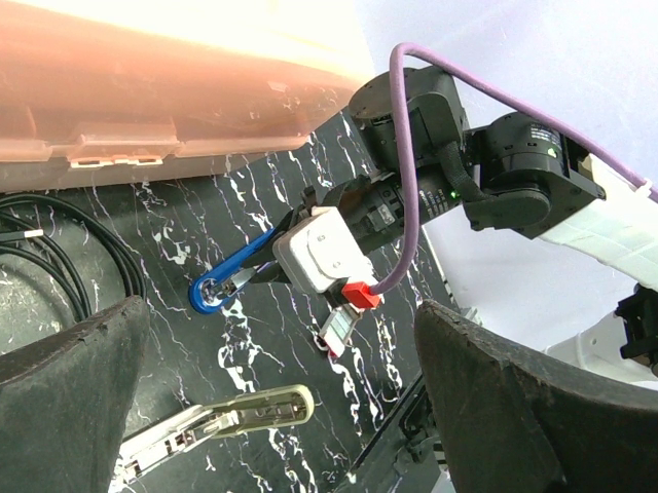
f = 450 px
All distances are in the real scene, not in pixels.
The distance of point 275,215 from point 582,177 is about 33.6 centimeters.
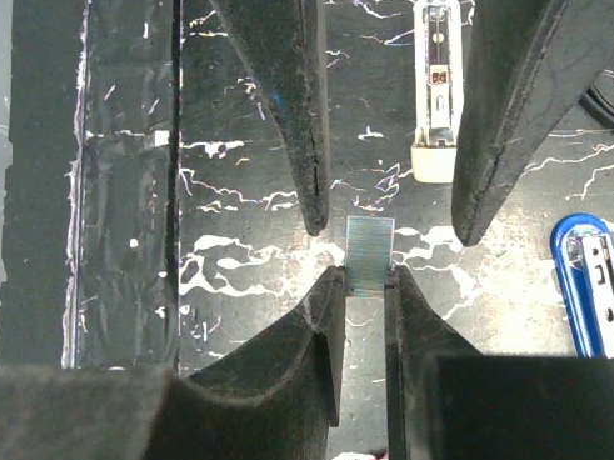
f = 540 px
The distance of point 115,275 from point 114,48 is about 16.0 centimeters.
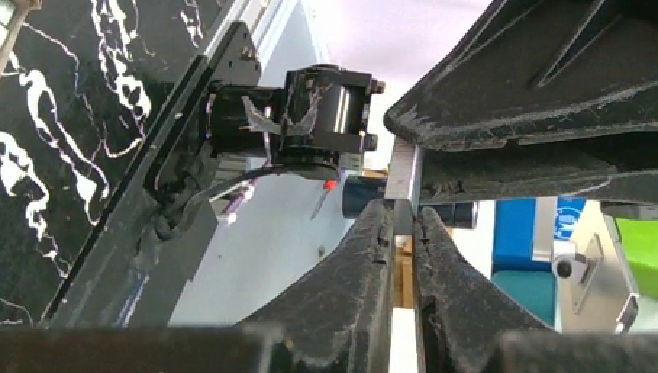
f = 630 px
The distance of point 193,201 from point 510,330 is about 47.8 centimeters.
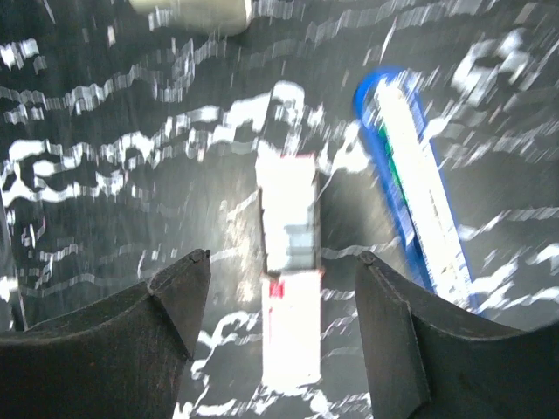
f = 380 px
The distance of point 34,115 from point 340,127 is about 20.5 centimeters.
